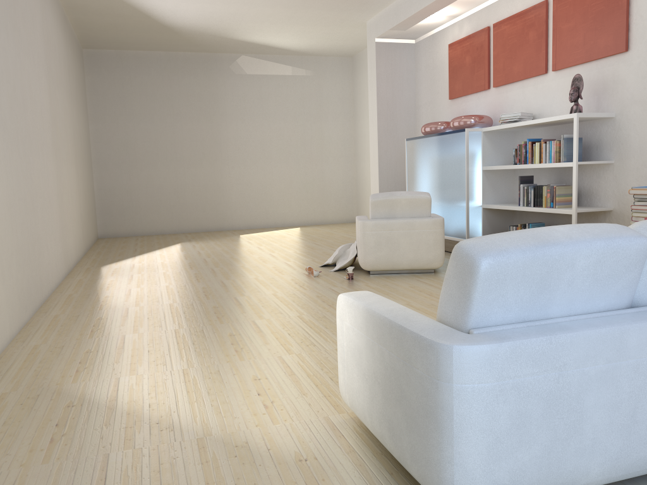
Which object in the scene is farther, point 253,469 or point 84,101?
point 84,101

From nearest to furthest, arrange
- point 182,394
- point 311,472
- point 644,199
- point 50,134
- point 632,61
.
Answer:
point 311,472, point 182,394, point 644,199, point 632,61, point 50,134

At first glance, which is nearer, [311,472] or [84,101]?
[311,472]

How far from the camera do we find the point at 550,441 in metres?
1.62

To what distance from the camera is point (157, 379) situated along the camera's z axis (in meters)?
2.98

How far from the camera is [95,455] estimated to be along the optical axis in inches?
85.5

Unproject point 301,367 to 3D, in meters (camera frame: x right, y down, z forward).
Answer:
(-0.12, 0.69, 3.09)

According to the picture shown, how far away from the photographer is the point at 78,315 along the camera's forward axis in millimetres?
4518

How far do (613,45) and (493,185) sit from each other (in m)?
2.08

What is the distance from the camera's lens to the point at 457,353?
1534 millimetres

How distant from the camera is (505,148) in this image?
695 centimetres

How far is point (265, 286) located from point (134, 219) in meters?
6.53

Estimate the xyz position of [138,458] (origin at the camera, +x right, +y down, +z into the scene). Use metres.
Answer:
(-0.71, 0.82, 2.13)

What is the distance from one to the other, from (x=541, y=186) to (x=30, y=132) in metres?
5.05

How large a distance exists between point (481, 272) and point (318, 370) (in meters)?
1.64

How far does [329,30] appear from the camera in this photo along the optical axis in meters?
9.83

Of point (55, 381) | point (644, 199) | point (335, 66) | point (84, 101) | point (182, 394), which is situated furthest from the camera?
point (335, 66)

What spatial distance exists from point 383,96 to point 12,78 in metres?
5.99

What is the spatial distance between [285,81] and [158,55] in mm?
2580

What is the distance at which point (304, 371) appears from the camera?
3.03 metres

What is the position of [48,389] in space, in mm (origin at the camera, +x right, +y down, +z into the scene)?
(-1421, 759, 2894)

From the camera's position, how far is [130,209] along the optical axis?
11.1m
